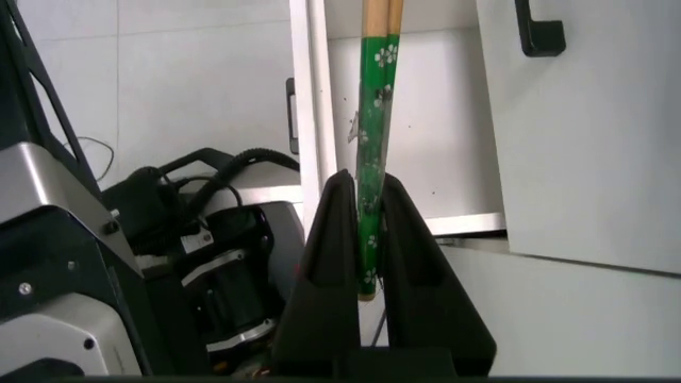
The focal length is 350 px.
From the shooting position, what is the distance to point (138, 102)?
950 millimetres

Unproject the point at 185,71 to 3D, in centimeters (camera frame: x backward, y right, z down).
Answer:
(-94.8, -42.0, -33.1)

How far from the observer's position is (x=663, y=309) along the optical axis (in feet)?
0.540

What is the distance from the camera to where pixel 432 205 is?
0.504 metres

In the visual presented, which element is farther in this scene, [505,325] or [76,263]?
[505,325]

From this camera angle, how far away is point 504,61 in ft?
0.987

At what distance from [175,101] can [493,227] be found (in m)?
0.890

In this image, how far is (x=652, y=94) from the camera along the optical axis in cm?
16.3

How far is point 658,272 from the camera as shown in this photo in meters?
0.173

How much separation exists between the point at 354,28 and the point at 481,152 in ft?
0.857

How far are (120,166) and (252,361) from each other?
0.638m

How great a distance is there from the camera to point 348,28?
0.505 m

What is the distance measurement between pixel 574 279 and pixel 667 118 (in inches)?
4.61

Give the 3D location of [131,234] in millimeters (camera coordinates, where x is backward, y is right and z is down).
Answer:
(-599, -360, 75)

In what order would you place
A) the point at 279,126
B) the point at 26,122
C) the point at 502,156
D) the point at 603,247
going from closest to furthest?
the point at 603,247 < the point at 26,122 < the point at 502,156 < the point at 279,126

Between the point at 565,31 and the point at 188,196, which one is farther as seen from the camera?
the point at 188,196

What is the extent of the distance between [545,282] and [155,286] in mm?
339

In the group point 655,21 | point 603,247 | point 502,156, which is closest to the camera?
point 655,21

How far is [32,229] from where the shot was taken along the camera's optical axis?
247 millimetres

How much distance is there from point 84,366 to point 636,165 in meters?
0.358

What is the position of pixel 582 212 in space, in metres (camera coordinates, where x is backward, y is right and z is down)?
(-0.218, 0.156, 0.013)

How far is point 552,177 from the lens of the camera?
0.246 metres

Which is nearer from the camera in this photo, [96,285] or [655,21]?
[655,21]
